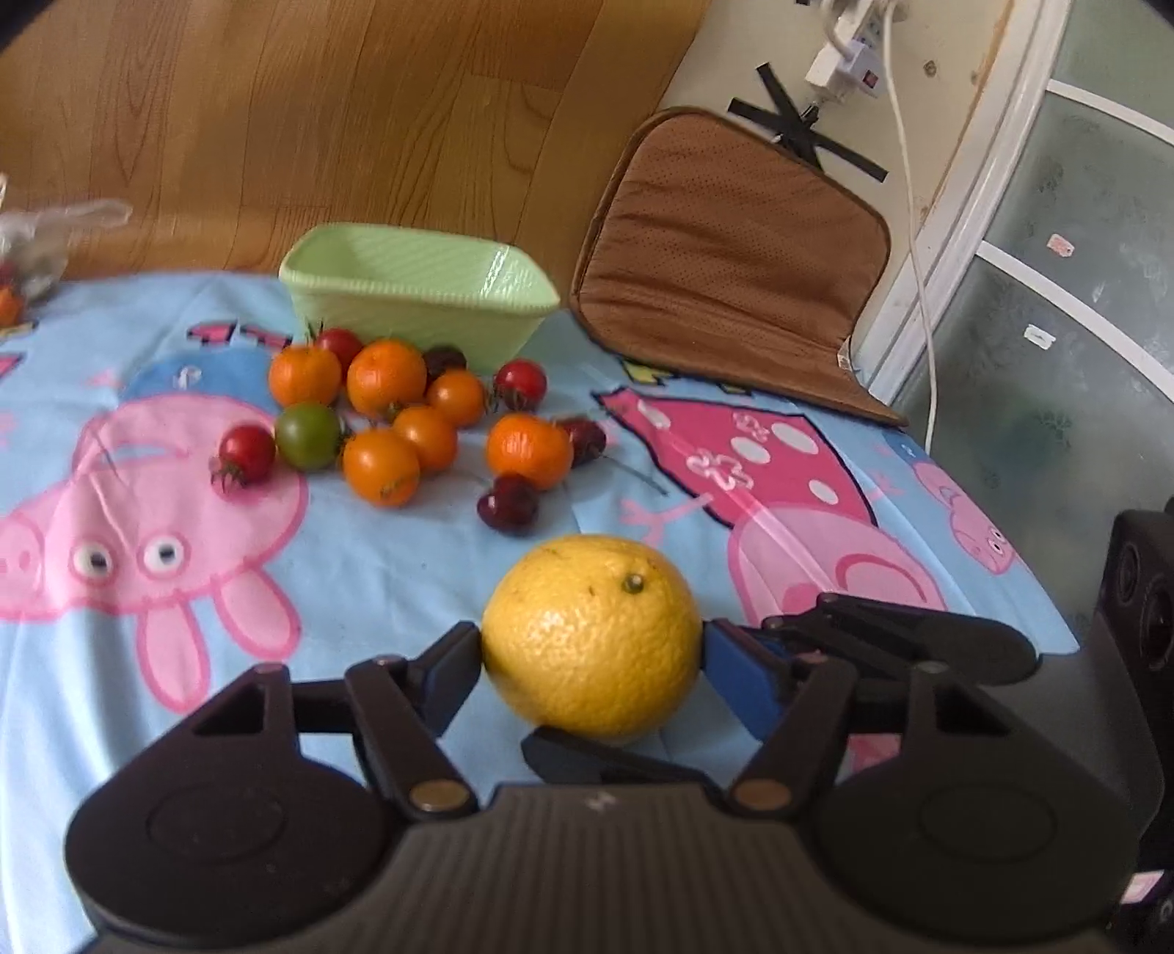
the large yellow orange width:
6.0 cm
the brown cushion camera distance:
51.3 cm
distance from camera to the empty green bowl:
26.2 cm
